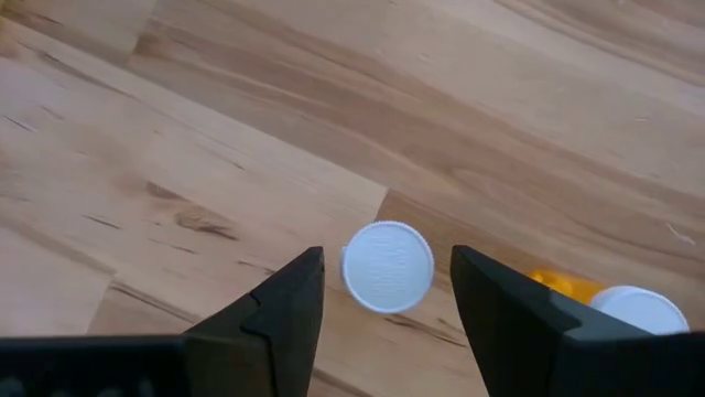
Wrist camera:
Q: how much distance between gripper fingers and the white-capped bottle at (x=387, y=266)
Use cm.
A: 1.0 centimetres
